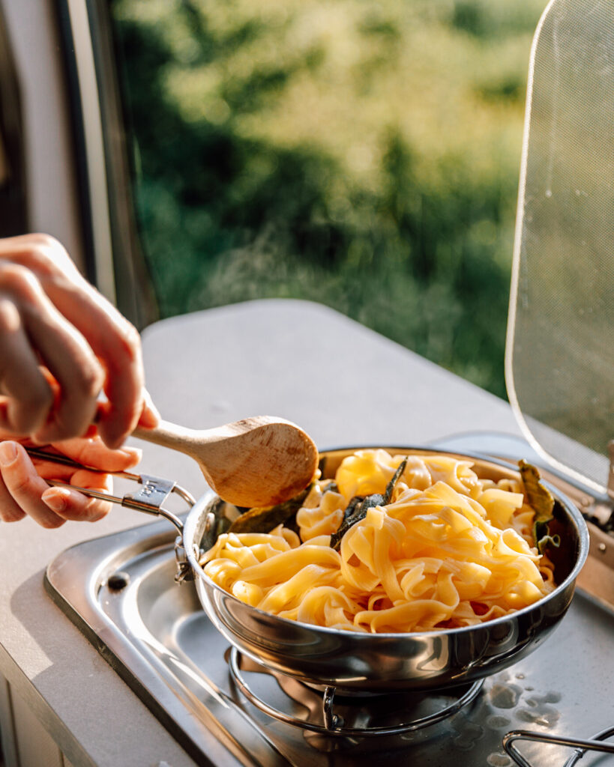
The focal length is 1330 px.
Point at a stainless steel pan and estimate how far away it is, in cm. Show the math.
Pixel: (368, 649)
Edge pixels: (103, 496), (556, 623)
Size in pixels = √((556 − 103)² + (623 − 496)²) = 470 px
True size ≈ 21.5 cm
Depth = focal length × true size / size in pixels = 1330 × 21.5 / 470 = 60.8 cm
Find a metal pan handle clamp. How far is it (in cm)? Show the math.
Pixel: (134, 499)
Edge pixels: (27, 447), (182, 529)
Size in pixels = √((182 − 27)² + (529 − 447)²) = 175 px
True size ≈ 9.3 cm
Depth = focal length × true size / size in pixels = 1330 × 9.3 / 175 = 70.7 cm
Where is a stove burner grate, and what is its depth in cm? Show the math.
Pixel: (348, 705)
Edge pixels: (235, 684), (467, 705)
Size in pixels = √((467 − 235)² + (705 − 684)²) = 233 px
True size ≈ 11.7 cm
Depth = focal length × true size / size in pixels = 1330 × 11.7 / 233 = 66.8 cm
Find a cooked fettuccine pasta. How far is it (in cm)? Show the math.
Pixel: (391, 550)
Edge pixels: (204, 566), (529, 538)
Size in pixels = √((529 − 204)² + (566 − 538)²) = 326 px
True size ≈ 16.0 cm
Depth = focal length × true size / size in pixels = 1330 × 16.0 / 326 = 65.3 cm
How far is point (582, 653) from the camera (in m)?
0.711
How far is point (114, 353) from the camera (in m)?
0.580
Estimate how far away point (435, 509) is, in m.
0.658
